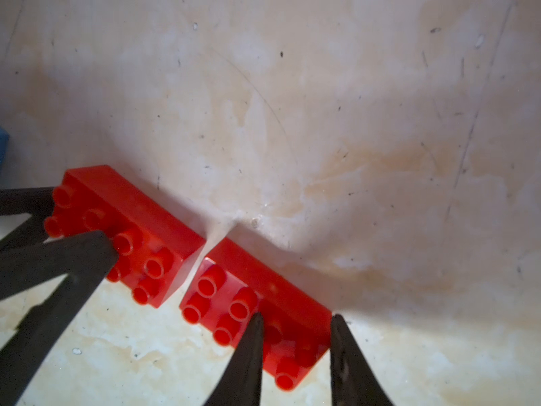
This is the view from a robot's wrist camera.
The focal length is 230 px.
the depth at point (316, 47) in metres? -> ~0.088 meters
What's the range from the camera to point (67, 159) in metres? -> ~0.133 meters
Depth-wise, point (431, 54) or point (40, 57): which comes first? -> point (431, 54)
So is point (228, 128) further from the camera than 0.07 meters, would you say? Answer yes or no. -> yes
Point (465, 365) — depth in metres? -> ~0.101 meters
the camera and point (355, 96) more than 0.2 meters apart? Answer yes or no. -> no
